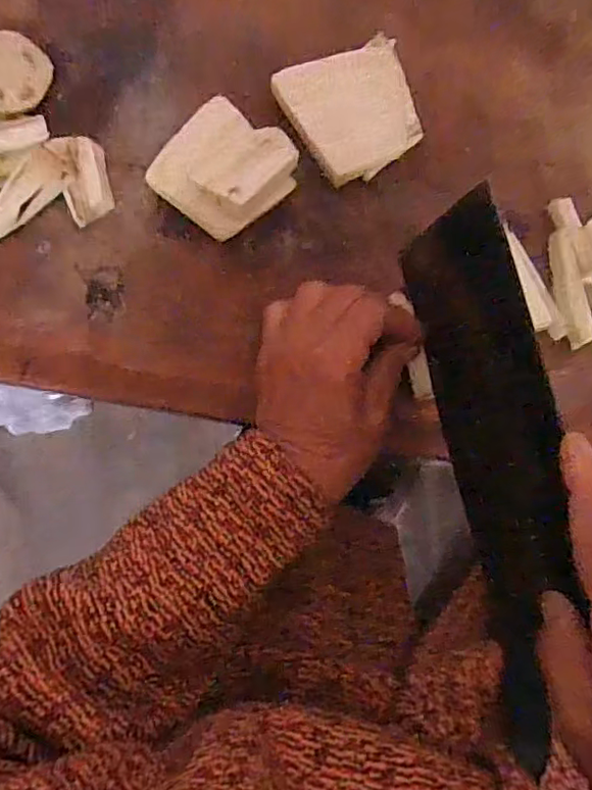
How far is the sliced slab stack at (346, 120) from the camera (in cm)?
36.6
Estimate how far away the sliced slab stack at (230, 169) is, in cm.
35.2
